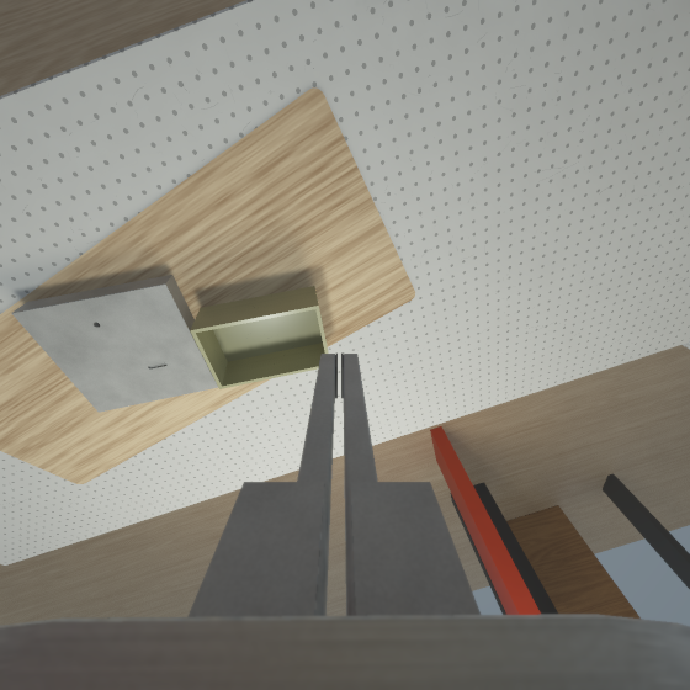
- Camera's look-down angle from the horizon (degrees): 54 deg
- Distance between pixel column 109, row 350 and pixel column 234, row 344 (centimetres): 14 cm
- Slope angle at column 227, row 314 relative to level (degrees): 90 deg
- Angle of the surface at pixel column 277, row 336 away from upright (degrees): 90 deg
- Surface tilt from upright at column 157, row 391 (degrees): 90 deg
